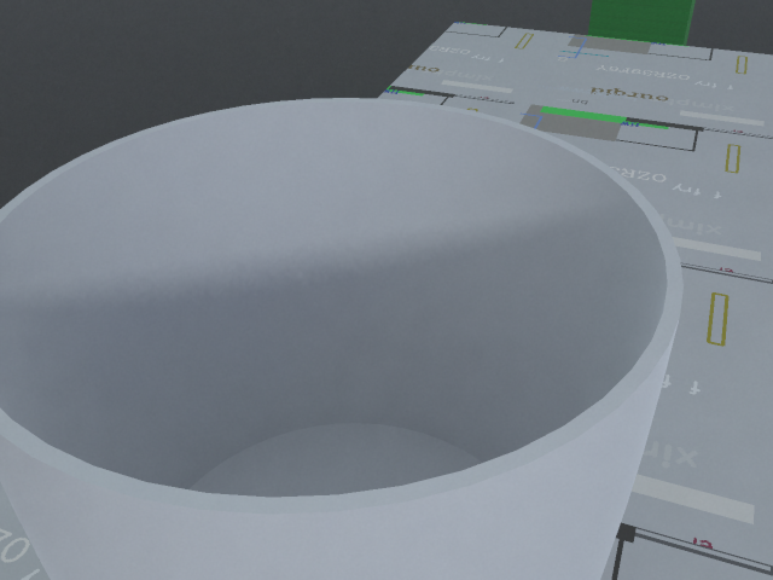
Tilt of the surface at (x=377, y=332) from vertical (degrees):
5°
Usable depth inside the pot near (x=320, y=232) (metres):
0.151 m
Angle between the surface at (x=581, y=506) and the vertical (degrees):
1°
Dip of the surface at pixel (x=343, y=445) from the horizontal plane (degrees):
0°
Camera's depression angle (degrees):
36°
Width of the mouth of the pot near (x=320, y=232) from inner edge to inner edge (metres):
0.180 m
